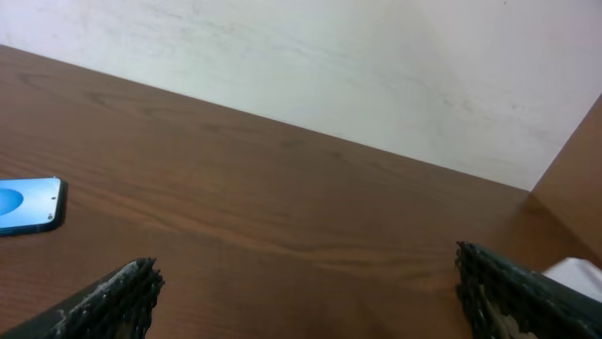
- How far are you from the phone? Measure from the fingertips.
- ~31 cm.
